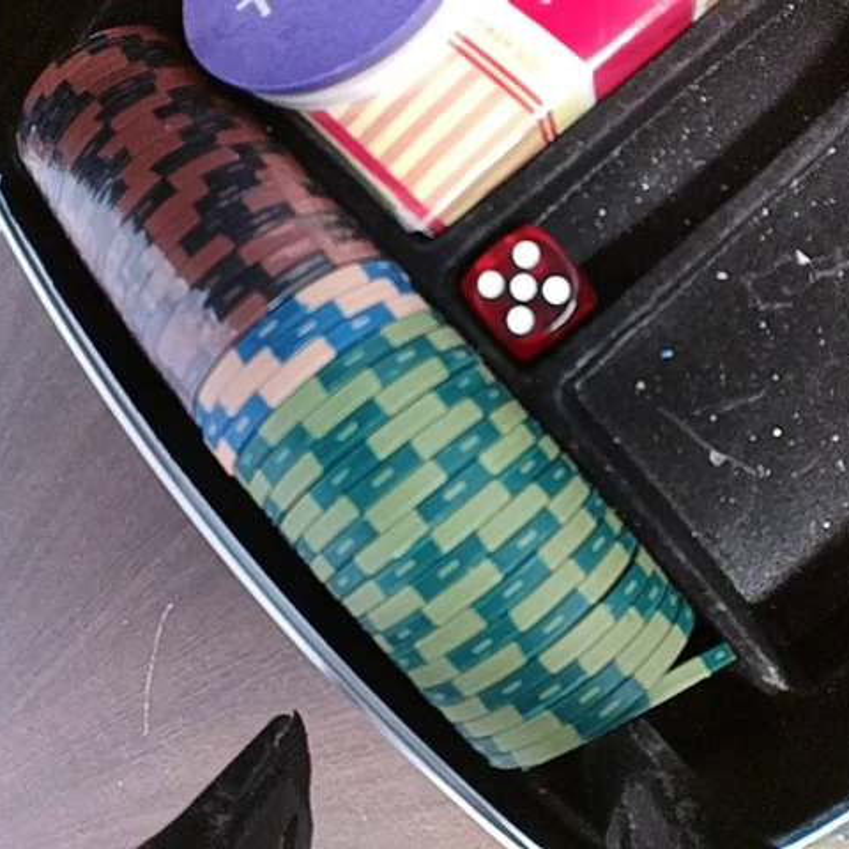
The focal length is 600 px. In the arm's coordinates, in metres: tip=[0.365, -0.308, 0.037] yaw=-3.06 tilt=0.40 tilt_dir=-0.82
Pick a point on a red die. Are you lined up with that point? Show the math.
Red die: pixel (526, 287)
Going straight down, the gripper lands at: (458, 750)
Gap right in the picture: about 0.009 m
Gap up in the picture: about 0.076 m
Picture right, in the arm's axes = (cos(yaw), sin(yaw)) = (cos(-3.06), sin(-3.06)) = (-0.997, -0.082)
Picture up, in the arm's axes = (-sin(yaw), cos(yaw)) = (0.082, -0.997)
Move = gap right * picture right + gap up * picture up = 0.009 * (-0.997, -0.082) + 0.076 * (0.082, -0.997) = (-0.003, -0.077) m
Goal = tip + move = (0.365, -0.308) + (-0.003, -0.077) = (0.362, -0.385) m
Distance to move = sqrt((-0.003)^2 + (-0.077)^2) = 0.077 m
Lined up (within 0.02 m)? 0.077 >= 0.02, so no
